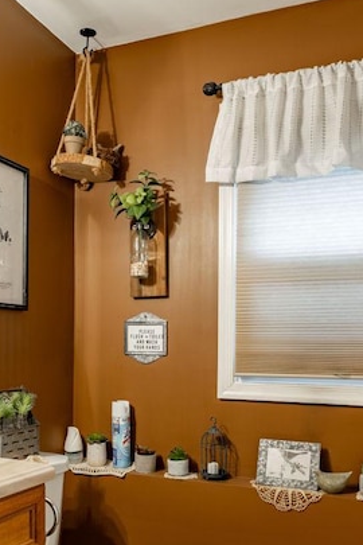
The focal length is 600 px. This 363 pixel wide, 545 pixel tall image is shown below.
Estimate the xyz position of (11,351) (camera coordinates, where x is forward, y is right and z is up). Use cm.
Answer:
(221, -64, -31)

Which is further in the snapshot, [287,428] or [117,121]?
[117,121]

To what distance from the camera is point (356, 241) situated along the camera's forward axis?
2.27 m

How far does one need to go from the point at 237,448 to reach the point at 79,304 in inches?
36.9

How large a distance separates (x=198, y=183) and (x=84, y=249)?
0.58 meters

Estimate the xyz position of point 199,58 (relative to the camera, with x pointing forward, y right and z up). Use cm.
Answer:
(260, 7, 85)

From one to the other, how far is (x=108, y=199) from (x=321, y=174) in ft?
3.00

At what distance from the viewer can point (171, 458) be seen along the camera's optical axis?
2.34 meters

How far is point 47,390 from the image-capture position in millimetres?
2415

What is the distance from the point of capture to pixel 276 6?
248cm

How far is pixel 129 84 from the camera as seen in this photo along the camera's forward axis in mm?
2705

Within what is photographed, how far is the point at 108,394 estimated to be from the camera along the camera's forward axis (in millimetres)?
2560

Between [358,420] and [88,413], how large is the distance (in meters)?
1.14

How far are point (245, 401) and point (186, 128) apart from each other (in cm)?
114

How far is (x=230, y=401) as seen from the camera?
2358mm

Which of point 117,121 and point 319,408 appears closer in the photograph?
point 319,408

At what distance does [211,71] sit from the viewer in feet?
8.45

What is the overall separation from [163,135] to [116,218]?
0.40 metres

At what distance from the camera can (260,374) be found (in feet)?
7.68

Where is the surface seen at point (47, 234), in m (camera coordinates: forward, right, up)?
(2.51, -0.56, 0.14)
